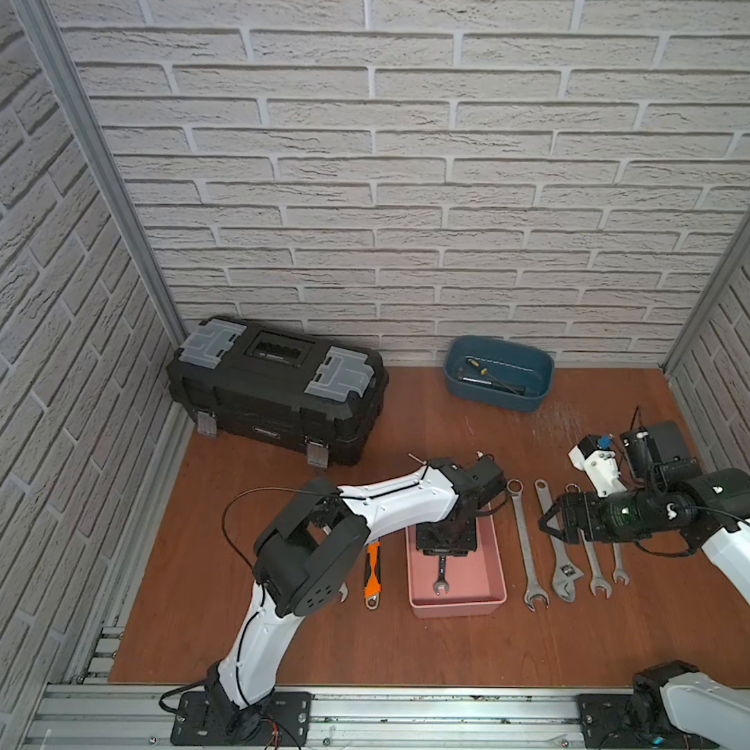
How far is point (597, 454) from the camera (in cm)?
69.2
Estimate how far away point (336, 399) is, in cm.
92.4
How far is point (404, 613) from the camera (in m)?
0.856
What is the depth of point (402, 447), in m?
1.078
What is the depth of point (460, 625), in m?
0.848
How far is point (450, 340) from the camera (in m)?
1.209
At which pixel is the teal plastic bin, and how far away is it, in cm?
(506, 372), 121.4 cm
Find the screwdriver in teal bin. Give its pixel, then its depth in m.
(474, 372), 1.208 m
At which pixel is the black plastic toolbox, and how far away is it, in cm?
(344, 389), 93.8 cm
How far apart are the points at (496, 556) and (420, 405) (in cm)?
42.4
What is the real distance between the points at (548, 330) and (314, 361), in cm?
56.6
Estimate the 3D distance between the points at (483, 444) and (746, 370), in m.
0.539
